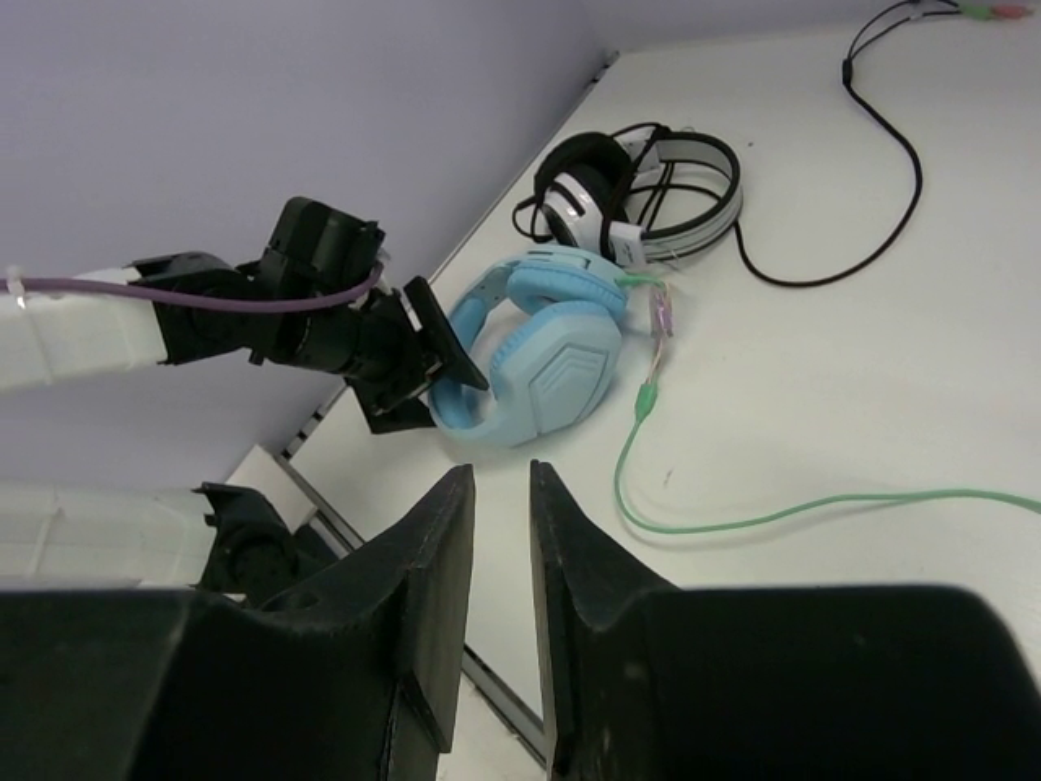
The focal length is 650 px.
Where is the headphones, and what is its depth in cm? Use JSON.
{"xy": [550, 370], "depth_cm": 48.1}
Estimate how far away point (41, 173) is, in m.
0.583
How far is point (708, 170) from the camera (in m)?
0.632
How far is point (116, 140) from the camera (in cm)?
61.0
